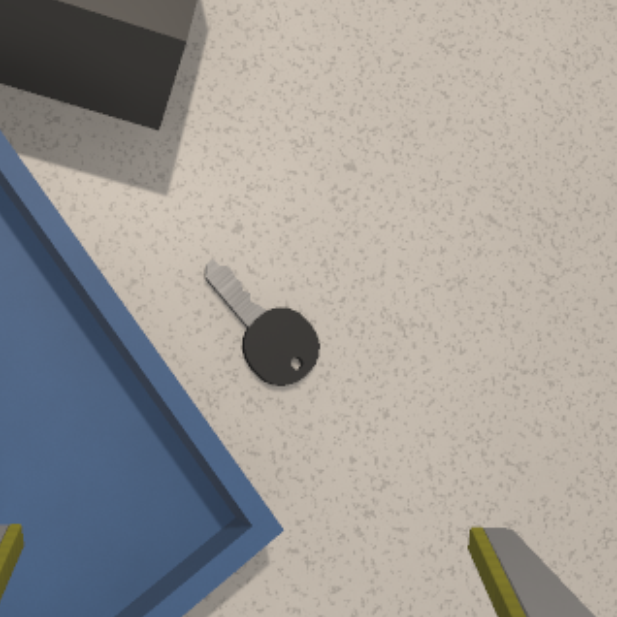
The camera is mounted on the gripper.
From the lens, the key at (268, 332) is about 22.8 centimetres away.
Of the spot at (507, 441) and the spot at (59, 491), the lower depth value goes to the spot at (59, 491).
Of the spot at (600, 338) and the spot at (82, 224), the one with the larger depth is the spot at (600, 338).
